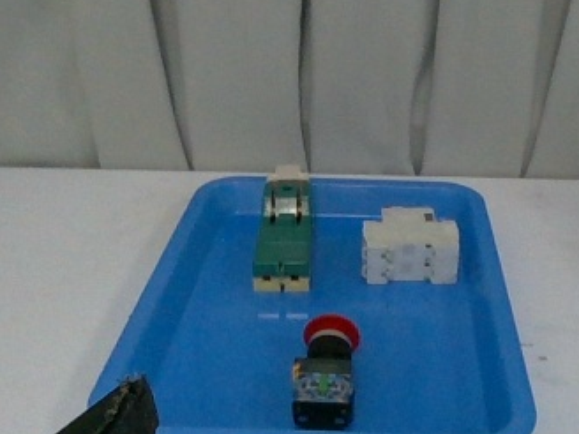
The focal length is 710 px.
lateral correction for the blue tray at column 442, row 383 ... Right.
end effector approach distance the blue tray ... 0.286 m.
